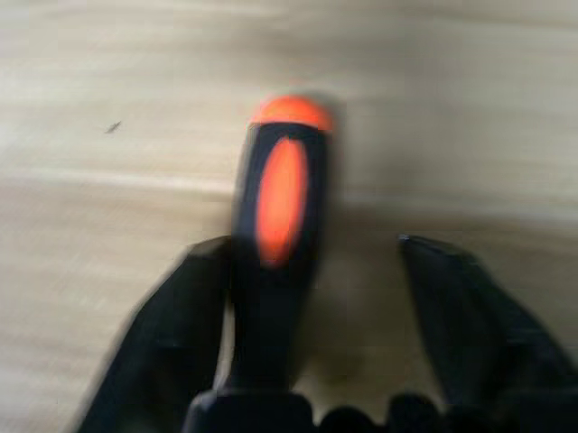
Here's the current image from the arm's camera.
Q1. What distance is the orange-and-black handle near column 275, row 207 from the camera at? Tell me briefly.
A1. That's 3.8 in.

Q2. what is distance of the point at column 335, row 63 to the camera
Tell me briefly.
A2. Roughly 5.1 in.

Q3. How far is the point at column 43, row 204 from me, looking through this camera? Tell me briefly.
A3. Approximately 4.9 in.

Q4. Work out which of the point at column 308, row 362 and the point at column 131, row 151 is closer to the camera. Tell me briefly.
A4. It's the point at column 308, row 362.

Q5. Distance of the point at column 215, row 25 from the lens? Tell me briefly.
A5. About 5.3 in from the camera.

